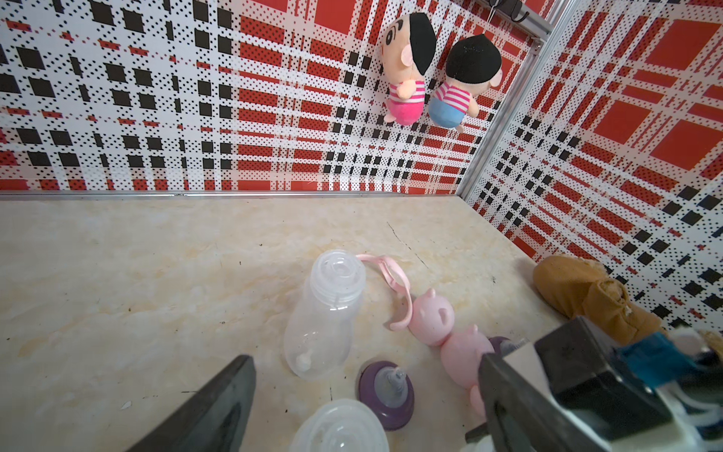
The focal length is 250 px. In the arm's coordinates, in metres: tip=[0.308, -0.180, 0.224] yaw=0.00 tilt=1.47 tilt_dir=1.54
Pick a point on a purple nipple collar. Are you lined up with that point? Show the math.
Purple nipple collar: pixel (387, 393)
Where the gripper would land if it went straight down: (329, 441)
Error right in the image ≈ 0.079 m
Error up in the image ≈ 0.088 m
Image right, in the arm's axes = (cos(yaw), sin(yaw)) = (cos(0.00), sin(0.00)) = (1.000, 0.000)
Image up, in the arm's axes = (-sin(yaw), cos(yaw)) = (0.000, 1.000)
Move = error right * image right + error up * image up = 0.079 * (1.000, 0.000) + 0.088 * (0.000, 1.000) = (0.079, 0.088) m
Target = tip + move = (0.308, -0.180) + (0.079, 0.088) = (0.387, -0.092) m
Length of the move = sqrt(0.079^2 + 0.088^2) = 0.118 m
Lined up (within 0.02 m)? 0.118 >= 0.02, so no
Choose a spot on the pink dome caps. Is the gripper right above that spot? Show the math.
Pink dome caps: pixel (432, 323)
Where the gripper would land if it went straight down: (329, 441)
Error right in the image ≈ 0.150 m
Error up in the image ≈ 0.179 m
Image right, in the arm's axes = (cos(yaw), sin(yaw)) = (cos(0.00), sin(0.00)) = (1.000, 0.000)
Image up, in the arm's axes = (-sin(yaw), cos(yaw)) = (0.000, 1.000)
Move = error right * image right + error up * image up = 0.150 * (1.000, 0.000) + 0.179 * (0.000, 1.000) = (0.150, 0.179) m
Target = tip + move = (0.308, -0.180) + (0.150, 0.179) = (0.458, -0.001) m
Length of the move = sqrt(0.150^2 + 0.179^2) = 0.234 m
Lined up (within 0.02 m)? 0.234 >= 0.02, so no
